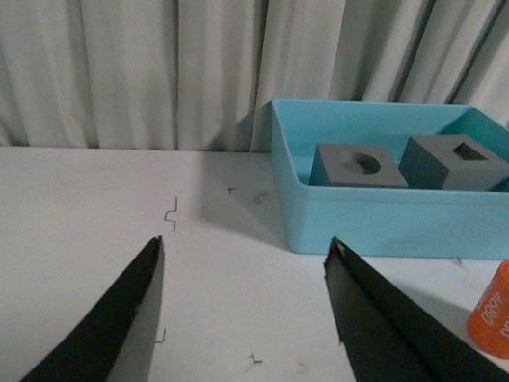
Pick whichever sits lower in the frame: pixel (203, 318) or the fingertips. pixel (203, 318)
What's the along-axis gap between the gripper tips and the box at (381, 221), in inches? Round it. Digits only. 10
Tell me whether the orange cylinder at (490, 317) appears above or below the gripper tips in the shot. below
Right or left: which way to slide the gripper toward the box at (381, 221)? right
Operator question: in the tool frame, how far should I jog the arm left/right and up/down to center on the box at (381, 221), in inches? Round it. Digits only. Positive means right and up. (7, -8)
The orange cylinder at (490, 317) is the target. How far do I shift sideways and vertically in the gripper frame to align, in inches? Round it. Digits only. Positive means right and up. (10, -9)
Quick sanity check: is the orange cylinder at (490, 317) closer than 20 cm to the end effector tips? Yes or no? no
